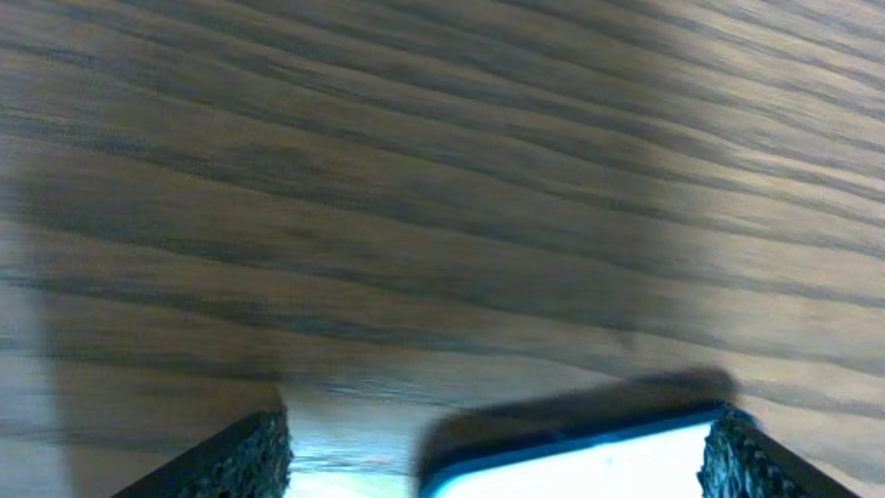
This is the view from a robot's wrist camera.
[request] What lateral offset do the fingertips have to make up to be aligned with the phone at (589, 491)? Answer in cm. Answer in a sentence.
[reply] The off-center distance of the phone at (589, 491) from the gripper centerline is 1.9cm to the right.
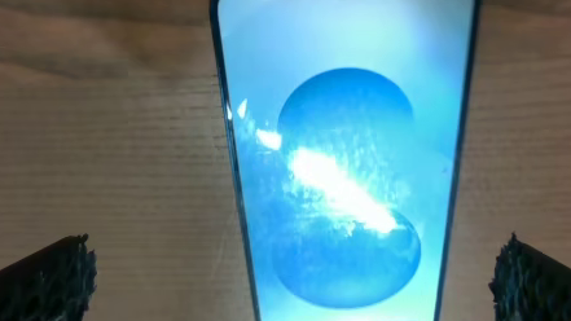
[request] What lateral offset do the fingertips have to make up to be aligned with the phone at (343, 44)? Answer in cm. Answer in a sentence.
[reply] The off-center distance of the phone at (343, 44) from the gripper centerline is 1.4cm to the right.
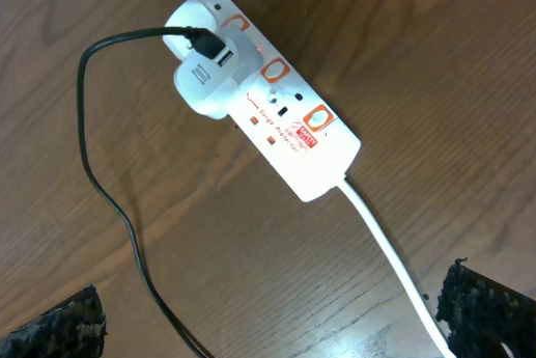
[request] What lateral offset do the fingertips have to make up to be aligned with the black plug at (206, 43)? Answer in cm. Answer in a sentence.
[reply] The off-center distance of the black plug at (206, 43) from the gripper centerline is 4.0cm to the left.
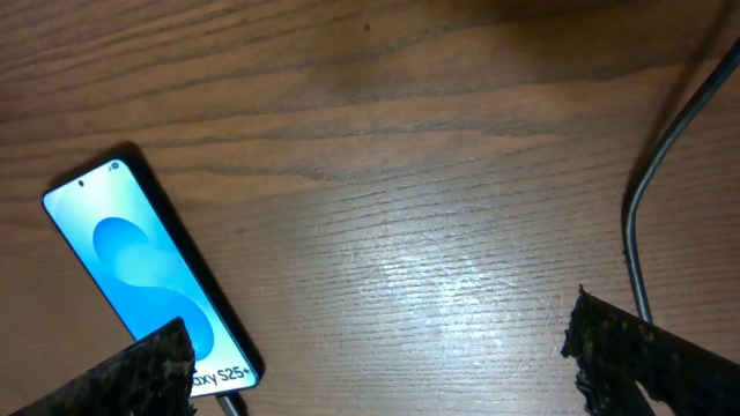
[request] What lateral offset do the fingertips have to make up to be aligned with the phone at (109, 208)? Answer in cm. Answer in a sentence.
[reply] The off-center distance of the phone at (109, 208) from the gripper centerline is 14.3cm to the left.
